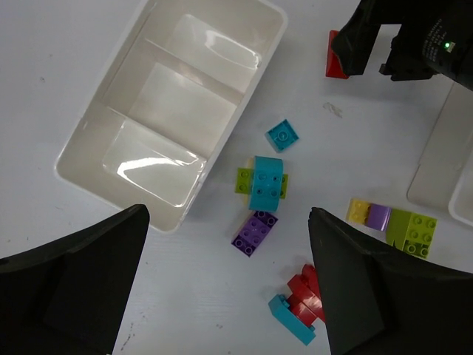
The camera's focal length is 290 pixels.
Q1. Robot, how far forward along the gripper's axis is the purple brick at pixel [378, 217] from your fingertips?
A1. 11.7 cm

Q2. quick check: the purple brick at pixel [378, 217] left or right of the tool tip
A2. Right

